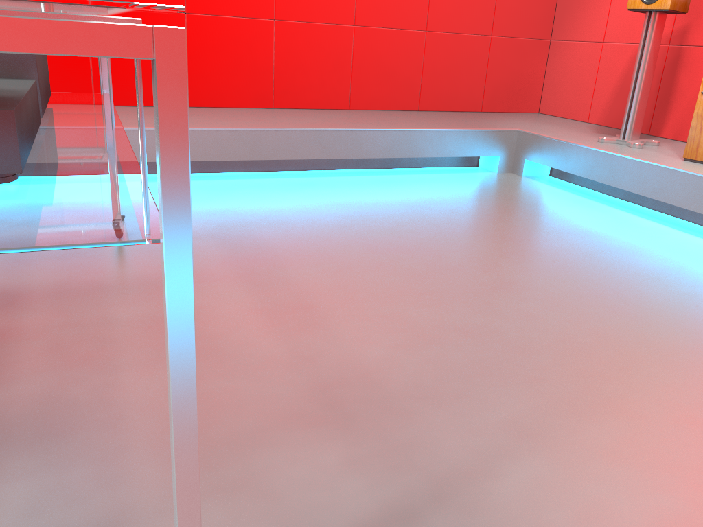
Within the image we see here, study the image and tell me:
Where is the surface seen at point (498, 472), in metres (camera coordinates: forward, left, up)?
(1.03, -0.25, -0.35)

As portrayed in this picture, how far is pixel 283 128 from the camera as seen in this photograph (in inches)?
115

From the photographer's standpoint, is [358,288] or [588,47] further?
[588,47]

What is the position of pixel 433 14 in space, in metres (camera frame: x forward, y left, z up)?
(3.87, -0.52, 1.59)

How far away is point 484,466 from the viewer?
1047 millimetres

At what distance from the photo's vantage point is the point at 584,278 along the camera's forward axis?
1955 mm

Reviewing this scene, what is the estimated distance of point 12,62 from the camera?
44.0 inches

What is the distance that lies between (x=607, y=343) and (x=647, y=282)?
0.55m

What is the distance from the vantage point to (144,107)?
3.37m

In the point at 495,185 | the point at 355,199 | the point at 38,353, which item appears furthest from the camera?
the point at 495,185

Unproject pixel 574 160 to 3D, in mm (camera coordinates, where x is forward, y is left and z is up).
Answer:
(3073, -1128, 518)

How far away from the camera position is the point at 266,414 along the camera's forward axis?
3.77 feet

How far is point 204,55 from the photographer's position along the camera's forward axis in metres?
3.43

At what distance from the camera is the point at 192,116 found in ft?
10.2

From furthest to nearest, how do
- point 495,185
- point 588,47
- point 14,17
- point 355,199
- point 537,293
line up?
point 588,47, point 495,185, point 355,199, point 537,293, point 14,17

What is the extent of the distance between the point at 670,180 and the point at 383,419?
6.63ft

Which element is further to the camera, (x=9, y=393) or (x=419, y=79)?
(x=419, y=79)

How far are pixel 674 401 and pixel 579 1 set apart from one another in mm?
3477

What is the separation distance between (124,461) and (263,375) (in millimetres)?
348

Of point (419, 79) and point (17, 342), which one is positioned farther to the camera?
point (419, 79)

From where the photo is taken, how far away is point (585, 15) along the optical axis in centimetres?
396

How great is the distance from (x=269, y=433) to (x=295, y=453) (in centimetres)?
7

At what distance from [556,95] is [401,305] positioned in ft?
10.4
